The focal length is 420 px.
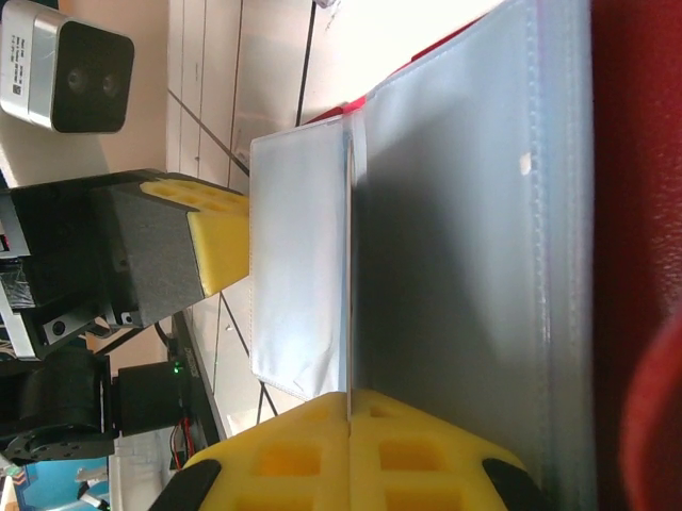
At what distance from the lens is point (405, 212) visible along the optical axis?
0.326 ft

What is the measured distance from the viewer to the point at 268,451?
0.227 feet

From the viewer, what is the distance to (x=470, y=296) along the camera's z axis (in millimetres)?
82

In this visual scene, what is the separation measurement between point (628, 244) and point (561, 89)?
2.5 centimetres

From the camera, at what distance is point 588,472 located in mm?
64

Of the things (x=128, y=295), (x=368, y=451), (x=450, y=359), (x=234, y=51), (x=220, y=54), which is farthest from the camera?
(x=220, y=54)

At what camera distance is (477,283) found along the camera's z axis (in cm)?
8.0

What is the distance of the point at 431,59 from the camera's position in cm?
8.6

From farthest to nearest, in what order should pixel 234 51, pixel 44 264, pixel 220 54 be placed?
1. pixel 220 54
2. pixel 234 51
3. pixel 44 264

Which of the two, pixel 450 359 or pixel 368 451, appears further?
pixel 450 359

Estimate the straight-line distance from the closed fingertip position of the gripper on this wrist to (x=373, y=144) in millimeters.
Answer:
67

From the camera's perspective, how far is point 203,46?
1.042ft

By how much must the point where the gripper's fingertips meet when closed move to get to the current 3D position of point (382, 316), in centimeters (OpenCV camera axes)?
(0.9, -1.9, 2.0)

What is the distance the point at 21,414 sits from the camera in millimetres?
317

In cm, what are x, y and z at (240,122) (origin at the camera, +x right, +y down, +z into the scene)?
(-5.7, -7.9, 24.0)

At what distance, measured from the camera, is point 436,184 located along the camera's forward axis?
88 millimetres

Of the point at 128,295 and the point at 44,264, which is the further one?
the point at 128,295

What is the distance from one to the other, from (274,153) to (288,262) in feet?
0.124

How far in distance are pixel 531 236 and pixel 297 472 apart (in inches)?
2.14

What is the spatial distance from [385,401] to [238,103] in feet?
0.690

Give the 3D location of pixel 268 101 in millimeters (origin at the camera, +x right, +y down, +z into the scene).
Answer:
(-35, -75, 200)

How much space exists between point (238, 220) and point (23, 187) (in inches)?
2.97

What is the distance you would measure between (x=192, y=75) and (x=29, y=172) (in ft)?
0.765

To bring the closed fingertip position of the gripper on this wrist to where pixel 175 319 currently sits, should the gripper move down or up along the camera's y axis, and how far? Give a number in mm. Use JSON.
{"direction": "down", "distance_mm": 32}

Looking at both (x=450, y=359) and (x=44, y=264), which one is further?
(x=44, y=264)

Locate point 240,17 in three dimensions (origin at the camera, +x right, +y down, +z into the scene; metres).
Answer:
(-0.056, -0.135, 0.232)

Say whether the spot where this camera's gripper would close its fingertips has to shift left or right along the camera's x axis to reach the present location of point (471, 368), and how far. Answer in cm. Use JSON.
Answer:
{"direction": "right", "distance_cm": 2.4}
